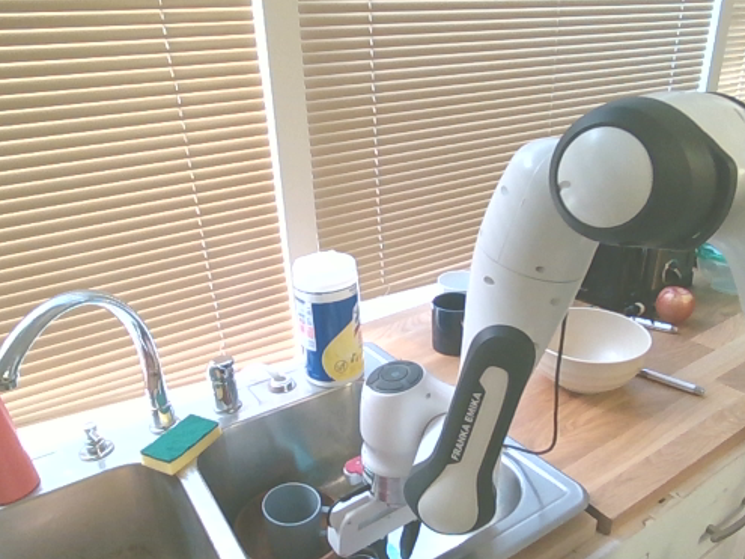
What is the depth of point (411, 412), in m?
0.689
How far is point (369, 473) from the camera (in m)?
0.753
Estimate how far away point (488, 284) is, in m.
0.534
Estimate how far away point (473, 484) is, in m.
0.612
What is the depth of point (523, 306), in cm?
52.8
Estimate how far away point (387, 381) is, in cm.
69.7
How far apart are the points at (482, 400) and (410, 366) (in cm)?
18.3
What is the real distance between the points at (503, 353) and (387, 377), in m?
0.201
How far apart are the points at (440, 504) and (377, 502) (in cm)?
19.0
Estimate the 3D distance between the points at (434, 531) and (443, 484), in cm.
5.5
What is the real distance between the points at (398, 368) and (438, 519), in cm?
18.5
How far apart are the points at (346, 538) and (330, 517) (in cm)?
3.9
